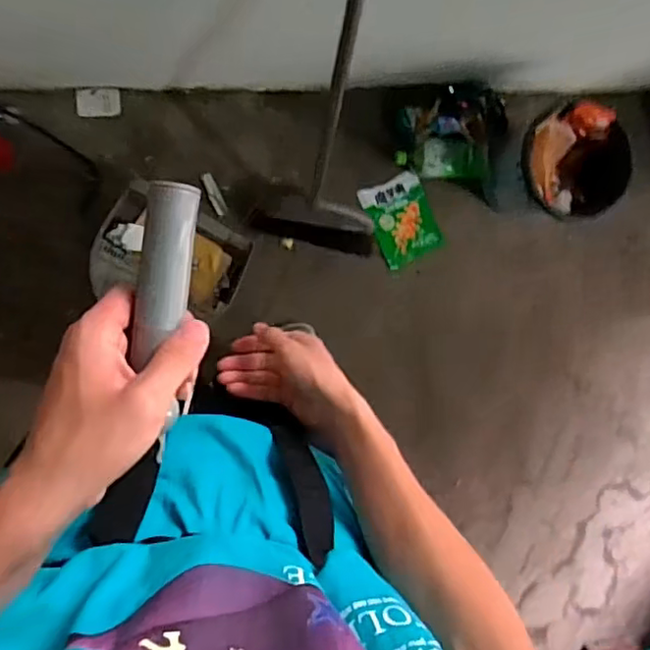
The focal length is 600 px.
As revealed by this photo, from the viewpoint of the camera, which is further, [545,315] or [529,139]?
[545,315]

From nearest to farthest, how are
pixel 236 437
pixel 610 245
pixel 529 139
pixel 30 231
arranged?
1. pixel 236 437
2. pixel 529 139
3. pixel 30 231
4. pixel 610 245

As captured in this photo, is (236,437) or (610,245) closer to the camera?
(236,437)

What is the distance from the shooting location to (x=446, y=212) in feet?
4.546

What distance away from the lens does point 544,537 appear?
59.62 inches

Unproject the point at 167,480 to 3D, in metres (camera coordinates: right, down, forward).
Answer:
(-0.116, 0.114, 0.446)

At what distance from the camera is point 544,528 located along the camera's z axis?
1.514 metres

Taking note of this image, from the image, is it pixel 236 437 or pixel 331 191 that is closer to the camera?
pixel 236 437

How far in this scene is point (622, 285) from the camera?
1.447m

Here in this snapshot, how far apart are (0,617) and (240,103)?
1.090 metres

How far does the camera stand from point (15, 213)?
127.1 centimetres

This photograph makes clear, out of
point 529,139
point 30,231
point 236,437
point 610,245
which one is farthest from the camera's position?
point 610,245

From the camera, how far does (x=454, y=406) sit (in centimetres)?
148.5

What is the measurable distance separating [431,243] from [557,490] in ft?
2.320

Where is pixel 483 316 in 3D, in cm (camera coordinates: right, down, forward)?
(38.6, -2.1, 146.5)

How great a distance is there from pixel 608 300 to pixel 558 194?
371 millimetres

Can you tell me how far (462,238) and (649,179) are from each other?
1.500ft

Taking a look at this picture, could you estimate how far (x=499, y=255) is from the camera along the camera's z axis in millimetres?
1430

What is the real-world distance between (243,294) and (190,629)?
1087 millimetres

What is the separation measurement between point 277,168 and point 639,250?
2.939 ft

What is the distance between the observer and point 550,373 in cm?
148.8

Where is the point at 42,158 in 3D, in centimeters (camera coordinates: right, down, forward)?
(-57.7, -34.0, 123.1)

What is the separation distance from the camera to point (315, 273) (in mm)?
1333
